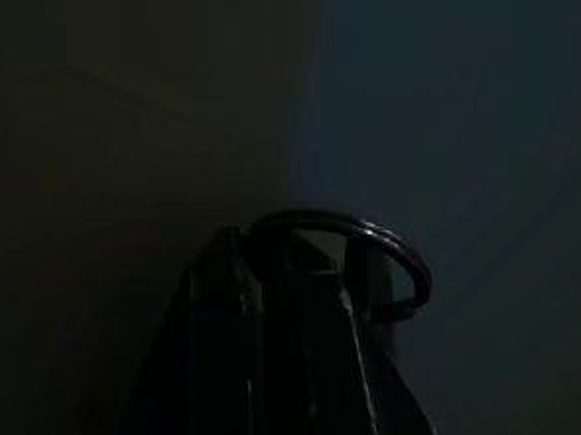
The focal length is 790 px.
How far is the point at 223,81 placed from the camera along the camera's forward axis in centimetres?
9.4

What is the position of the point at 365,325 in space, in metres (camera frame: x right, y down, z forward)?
(0.007, 0.011, 0.082)

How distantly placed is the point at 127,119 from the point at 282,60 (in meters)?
0.020

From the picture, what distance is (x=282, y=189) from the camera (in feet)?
0.354

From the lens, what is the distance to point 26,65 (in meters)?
0.081

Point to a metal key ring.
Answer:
(388, 245)

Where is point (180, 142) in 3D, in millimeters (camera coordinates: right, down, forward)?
(-14, -9, 96)

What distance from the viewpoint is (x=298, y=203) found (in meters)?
0.110

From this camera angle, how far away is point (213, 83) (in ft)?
0.306

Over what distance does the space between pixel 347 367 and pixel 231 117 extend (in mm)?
36

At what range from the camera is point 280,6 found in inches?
3.59

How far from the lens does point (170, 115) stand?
0.305 ft

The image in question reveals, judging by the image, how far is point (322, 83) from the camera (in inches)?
3.96

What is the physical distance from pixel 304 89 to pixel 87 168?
0.029 m

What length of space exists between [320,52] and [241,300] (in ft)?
0.112
